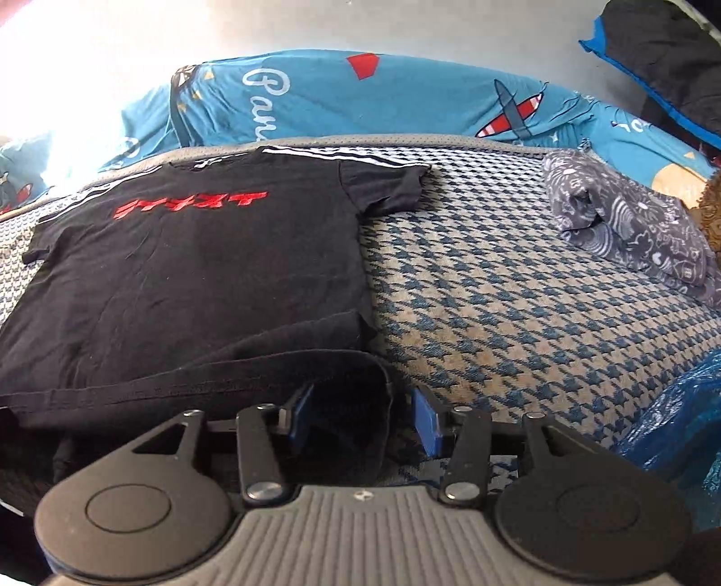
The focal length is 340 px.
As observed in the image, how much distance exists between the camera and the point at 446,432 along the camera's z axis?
0.088 meters

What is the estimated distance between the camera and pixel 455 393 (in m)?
0.196

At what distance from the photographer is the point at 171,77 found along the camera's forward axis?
1.396ft

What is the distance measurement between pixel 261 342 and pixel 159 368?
0.275 ft

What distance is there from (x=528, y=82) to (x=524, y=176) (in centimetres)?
28.9

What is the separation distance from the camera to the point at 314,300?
24.4 centimetres

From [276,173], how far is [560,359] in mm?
388

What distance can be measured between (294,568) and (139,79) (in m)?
0.751

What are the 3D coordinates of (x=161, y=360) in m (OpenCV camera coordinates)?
(-0.136, 0.032, 0.197)

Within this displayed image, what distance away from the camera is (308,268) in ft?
0.889

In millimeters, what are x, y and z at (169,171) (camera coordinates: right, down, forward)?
(-293, -214, 417)

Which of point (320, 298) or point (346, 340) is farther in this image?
point (320, 298)

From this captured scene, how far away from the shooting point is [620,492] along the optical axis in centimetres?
4.5

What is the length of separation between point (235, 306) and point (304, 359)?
11.3 centimetres

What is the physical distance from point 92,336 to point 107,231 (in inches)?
7.63

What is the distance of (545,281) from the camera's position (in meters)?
0.273

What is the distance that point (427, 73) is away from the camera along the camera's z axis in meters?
0.496

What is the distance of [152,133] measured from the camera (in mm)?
461

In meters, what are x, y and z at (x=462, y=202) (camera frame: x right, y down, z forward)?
(0.119, -0.132, 0.376)

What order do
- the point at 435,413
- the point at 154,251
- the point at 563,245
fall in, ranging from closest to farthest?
the point at 435,413, the point at 154,251, the point at 563,245

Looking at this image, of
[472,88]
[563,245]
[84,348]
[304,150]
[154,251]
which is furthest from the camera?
[472,88]

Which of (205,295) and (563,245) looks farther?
(563,245)

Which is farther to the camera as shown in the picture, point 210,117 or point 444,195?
point 210,117
